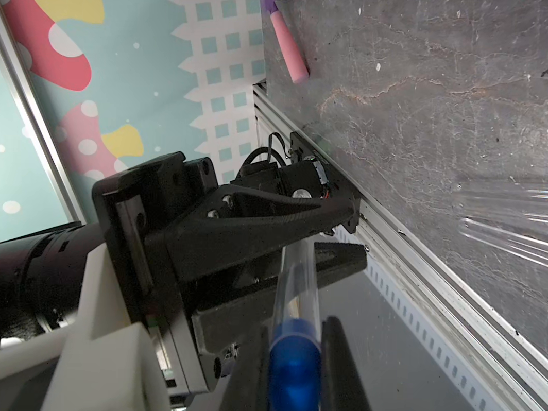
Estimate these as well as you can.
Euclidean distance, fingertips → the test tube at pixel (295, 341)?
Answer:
1.3 centimeters, roughly.
